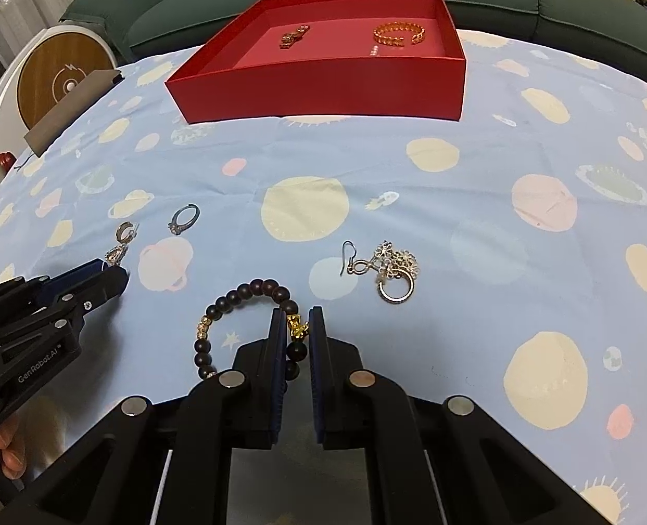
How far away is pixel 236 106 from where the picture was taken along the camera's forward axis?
228 mm

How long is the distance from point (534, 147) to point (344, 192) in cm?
14.0

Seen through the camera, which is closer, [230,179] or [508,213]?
[508,213]

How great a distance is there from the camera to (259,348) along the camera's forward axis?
95 mm

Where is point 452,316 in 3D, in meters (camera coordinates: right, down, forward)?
(0.059, 0.025, 0.137)

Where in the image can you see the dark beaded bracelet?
[239,323]

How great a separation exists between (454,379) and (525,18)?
895mm

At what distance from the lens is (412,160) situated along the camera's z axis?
0.186 metres

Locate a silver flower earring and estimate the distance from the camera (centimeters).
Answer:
(385,268), 15.5 centimeters

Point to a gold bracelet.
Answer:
[401,35]

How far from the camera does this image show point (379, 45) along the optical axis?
0.900 ft

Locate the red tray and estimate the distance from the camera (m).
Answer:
(322, 89), 0.201 m

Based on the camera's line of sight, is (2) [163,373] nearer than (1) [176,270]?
Yes

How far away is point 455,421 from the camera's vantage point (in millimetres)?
64

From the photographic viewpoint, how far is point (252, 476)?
11.5cm

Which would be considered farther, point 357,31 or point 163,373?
point 357,31

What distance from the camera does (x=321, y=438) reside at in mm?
70

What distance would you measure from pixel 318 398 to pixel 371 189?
13.1 centimetres

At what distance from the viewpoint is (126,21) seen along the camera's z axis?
2.616 feet

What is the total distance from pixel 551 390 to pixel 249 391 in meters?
0.129

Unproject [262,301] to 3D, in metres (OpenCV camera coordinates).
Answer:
(-0.030, 0.020, 0.158)
